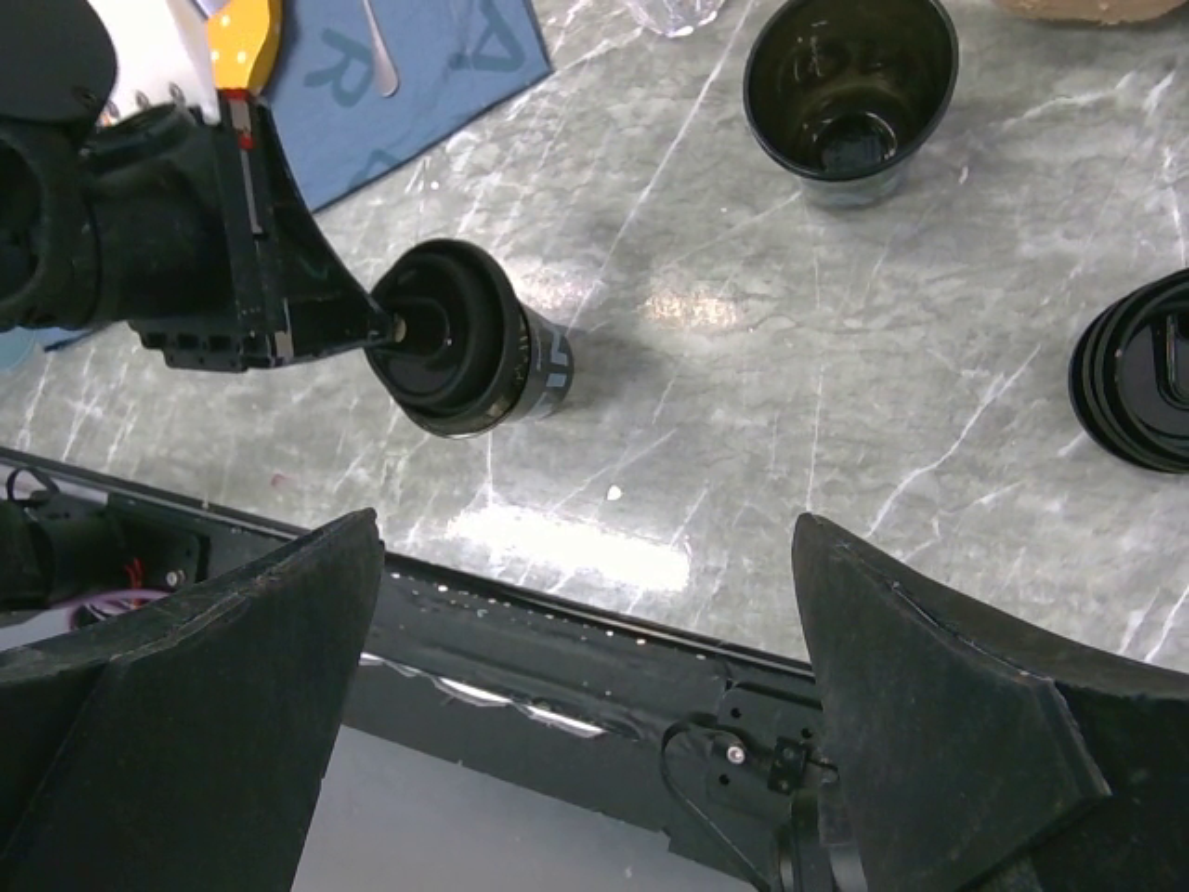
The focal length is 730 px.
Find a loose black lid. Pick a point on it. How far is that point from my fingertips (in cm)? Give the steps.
Where the fingertips would meet: pixel (582, 533), depth ~ 14.9 cm
Loose black lid: pixel (1136, 372), depth ~ 32.0 cm
Ahead = object depth - fingertip depth = 32.0 - 14.9 = 17.1 cm
Right of the fingertips ~ 23.9 cm
Down from the fingertips ~ -4.9 cm
Distance = sqrt(ahead**2 + right**2 + down**2) = sqrt(17.1**2 + 23.9**2 + (-4.9)**2) = 29.8 cm
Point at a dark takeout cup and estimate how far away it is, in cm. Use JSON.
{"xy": [541, 365], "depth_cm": 38.7}
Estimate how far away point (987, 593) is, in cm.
38.5
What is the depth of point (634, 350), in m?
0.450
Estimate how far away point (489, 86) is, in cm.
48.0
